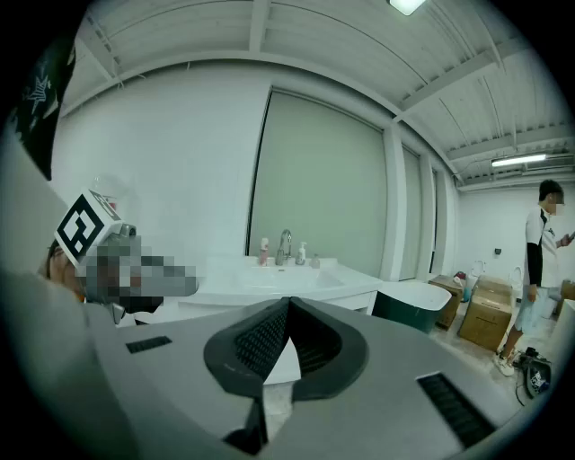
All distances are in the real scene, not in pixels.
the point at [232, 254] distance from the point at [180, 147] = 0.92 m
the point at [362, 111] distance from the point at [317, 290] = 2.07 m
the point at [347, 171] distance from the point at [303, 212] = 0.70 m
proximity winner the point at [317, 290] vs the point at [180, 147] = The point at [317, 290]
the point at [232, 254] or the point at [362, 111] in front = The point at [232, 254]
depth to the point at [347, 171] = 1.32 m
